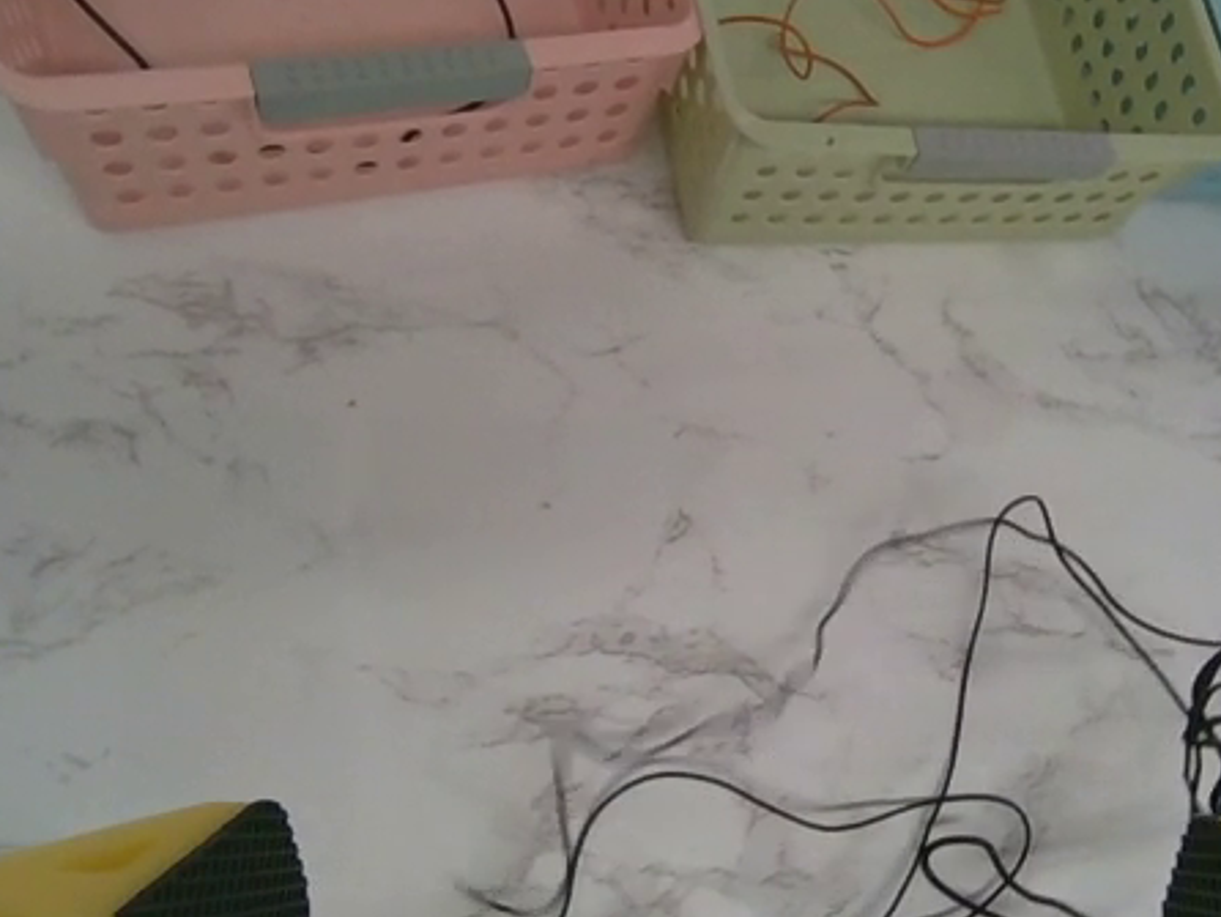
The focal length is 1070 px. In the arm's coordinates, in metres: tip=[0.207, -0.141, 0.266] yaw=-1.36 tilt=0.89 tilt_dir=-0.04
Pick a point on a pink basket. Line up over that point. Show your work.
Pink basket: at (321, 31)
Going straight down, the gripper lands at: (493, 897)
Offset right in the image ≈ -0.092 m
Offset up in the image ≈ 0.303 m
Image right, in the arm's axes = (cos(yaw), sin(yaw)) = (cos(-1.36), sin(-1.36)) = (0.209, -0.978)
Image up, in the arm's axes = (-sin(yaw), cos(yaw)) = (0.978, 0.209)
Move = offset right * image right + offset up * image up = -0.092 * (0.209, -0.978) + 0.303 * (0.978, 0.209) = (0.277, 0.153) m
New position = tip + move = (0.207, -0.141) + (0.277, 0.153) = (0.484, 0.012) m
Distance to move = sqrt(0.277^2 + 0.153^2) = 0.316 m
Already lined up (within 0.02 m)? 0.316 >= 0.02, so no
